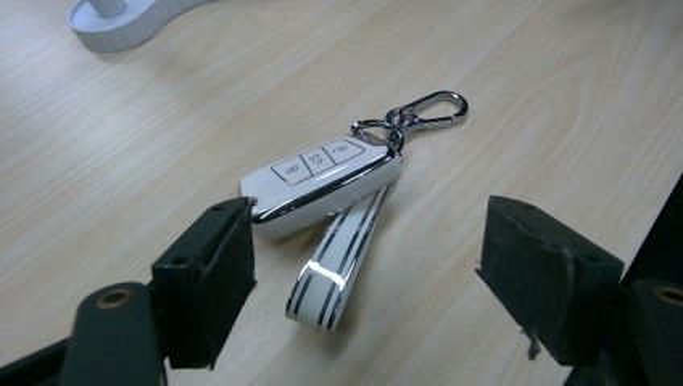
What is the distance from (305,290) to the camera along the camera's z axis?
0.119 metres

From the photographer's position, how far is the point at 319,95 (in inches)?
7.74

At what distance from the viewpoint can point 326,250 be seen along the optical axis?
0.418 feet

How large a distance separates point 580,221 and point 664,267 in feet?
0.109

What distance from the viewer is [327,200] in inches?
5.24

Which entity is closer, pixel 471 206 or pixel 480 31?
pixel 471 206

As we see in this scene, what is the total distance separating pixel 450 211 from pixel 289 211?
7.1 cm

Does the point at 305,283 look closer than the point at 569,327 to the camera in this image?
No

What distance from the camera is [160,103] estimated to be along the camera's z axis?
203mm

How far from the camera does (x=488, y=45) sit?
0.210 m

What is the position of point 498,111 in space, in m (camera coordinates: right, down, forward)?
(0.082, -0.043, 0.182)

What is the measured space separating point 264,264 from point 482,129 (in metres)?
0.124

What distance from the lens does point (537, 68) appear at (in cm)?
19.7

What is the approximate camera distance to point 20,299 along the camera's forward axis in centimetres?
14.7

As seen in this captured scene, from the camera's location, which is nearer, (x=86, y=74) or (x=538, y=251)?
(x=538, y=251)

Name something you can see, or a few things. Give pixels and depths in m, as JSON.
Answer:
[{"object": "key fob", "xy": [318, 184], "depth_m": 0.133}]

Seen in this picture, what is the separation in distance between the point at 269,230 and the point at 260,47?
0.471ft

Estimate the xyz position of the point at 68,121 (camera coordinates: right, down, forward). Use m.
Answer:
(-0.159, -0.042, 0.201)
